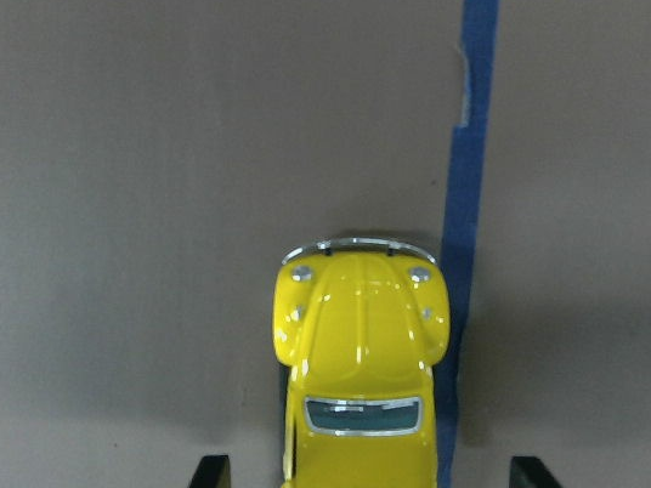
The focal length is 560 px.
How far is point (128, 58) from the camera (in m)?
0.159
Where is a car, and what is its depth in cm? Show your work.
Pixel: (362, 305)
Edge pixels: (286, 401), (432, 401)
Size in the image = 432 - 286 = 146 px
Actual size ~ 3.8 cm
Distance = focal length * actual size / size in the image = 560 * 3.8 / 146 = 14.6 cm
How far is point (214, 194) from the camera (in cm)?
16.6
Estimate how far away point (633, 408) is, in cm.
17.6
